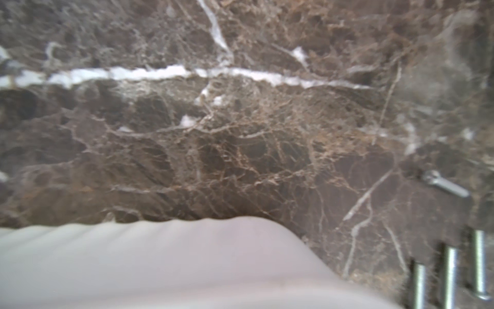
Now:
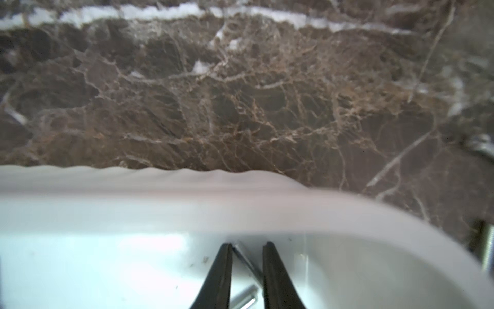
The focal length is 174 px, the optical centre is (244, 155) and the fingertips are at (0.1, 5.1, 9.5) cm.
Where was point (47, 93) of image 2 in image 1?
[32, 150]
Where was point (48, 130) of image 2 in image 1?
[31, 186]
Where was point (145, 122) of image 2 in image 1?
[133, 173]
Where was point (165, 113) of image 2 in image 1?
[153, 164]
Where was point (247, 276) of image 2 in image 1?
out of view
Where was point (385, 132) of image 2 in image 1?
[355, 171]
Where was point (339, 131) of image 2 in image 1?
[315, 172]
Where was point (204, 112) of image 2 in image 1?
[192, 161]
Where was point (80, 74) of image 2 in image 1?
[67, 131]
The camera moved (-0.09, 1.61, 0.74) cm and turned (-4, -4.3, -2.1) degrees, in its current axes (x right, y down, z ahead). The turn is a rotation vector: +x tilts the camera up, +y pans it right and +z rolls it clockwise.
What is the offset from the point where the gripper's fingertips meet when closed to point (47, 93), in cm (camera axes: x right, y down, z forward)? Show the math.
Same point in image 1: (32, 150)
Lens distortion: small, but non-square pixels can throw off triangulation
Estimated depth ≈ 8.5 cm
Right of the camera ≈ -9.7 cm
Down from the camera ≈ -2.8 cm
Offset = (right, down, depth) - fingertips = (-9.7, -2.8, 8.5) - (0.1, 5.1, 9.5) = (-9.8, -7.9, -1.0) cm
Would closing now pinch that exact spot? no
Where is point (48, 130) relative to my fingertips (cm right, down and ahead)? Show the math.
Same point in image 1: (31, 186)
Lens distortion: small, but non-square pixels can throw off triangulation
Estimated depth ≈ 8.7 cm
Right of the camera ≈ -9.9 cm
Down from the camera ≈ -1.1 cm
Offset = (right, down, depth) - fingertips = (-9.9, -1.1, 8.7) - (0.1, 5.1, 9.5) = (-10.0, -6.2, -0.8) cm
Would closing now pinch that exact spot? no
